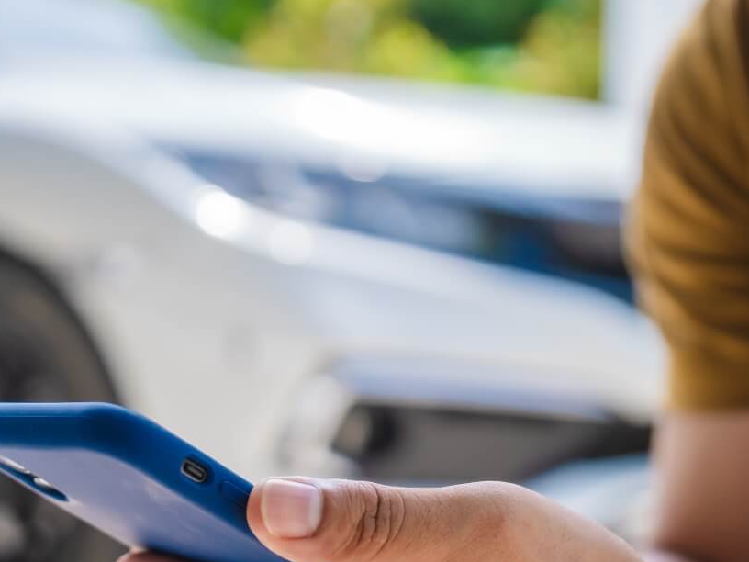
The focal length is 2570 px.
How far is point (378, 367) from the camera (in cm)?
361.1
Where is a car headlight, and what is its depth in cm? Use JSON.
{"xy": [435, 216], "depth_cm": 375.0}
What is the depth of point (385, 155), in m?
3.788
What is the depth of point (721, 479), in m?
2.393
